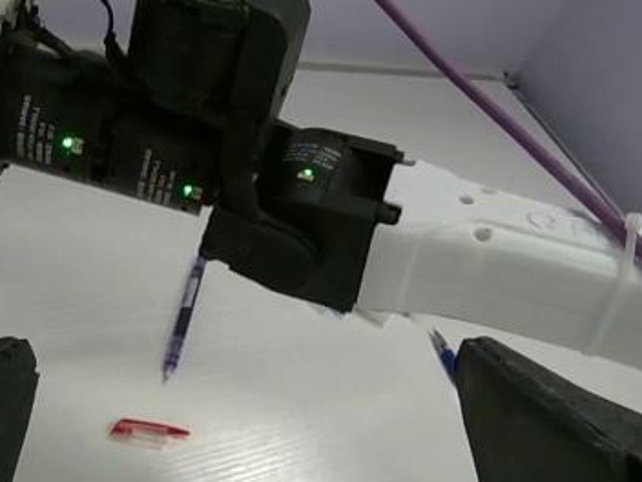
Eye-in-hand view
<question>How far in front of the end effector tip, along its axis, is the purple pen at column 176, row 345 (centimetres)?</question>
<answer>20.0 cm from the fingertips.</answer>
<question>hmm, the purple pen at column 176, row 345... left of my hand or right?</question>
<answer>Going by the photo, left.</answer>
